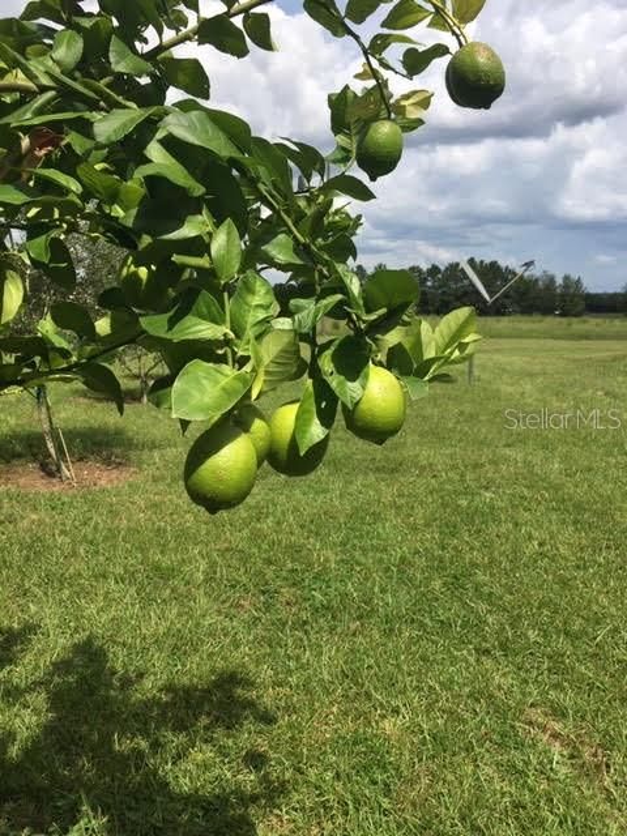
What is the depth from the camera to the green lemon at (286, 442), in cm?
99.9
